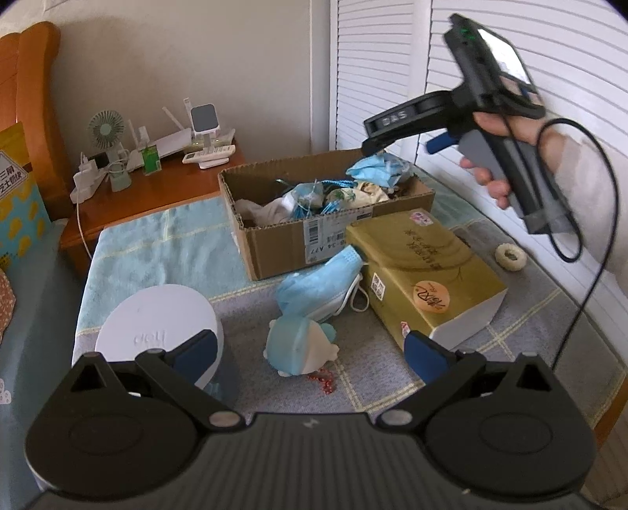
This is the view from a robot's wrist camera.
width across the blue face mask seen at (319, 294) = 4 centimetres
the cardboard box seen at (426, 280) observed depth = 21 centimetres
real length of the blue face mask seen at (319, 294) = 7 centimetres
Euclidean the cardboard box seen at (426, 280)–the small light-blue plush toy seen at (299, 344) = 11 centimetres
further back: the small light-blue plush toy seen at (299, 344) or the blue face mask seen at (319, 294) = the blue face mask
